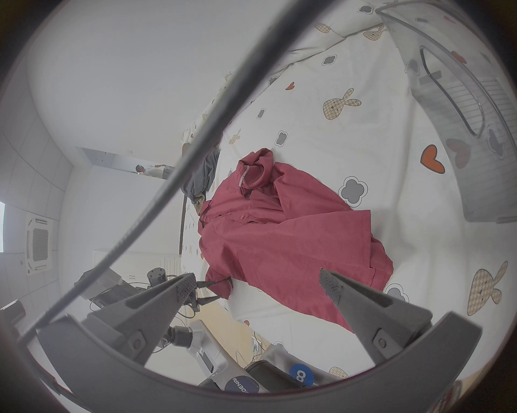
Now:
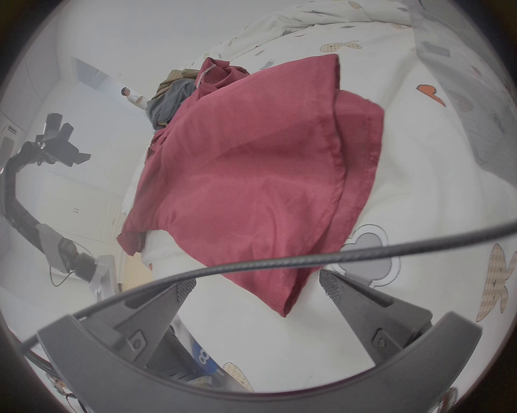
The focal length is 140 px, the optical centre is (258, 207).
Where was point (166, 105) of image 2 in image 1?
[197, 181]
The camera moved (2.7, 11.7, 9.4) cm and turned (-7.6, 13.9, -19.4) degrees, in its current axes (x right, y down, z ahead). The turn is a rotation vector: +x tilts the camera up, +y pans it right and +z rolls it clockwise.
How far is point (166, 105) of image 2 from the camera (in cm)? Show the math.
Match in image 1: (197, 181)
Lens distortion: too large to triangulate
Estimated depth ~ 46.9 cm
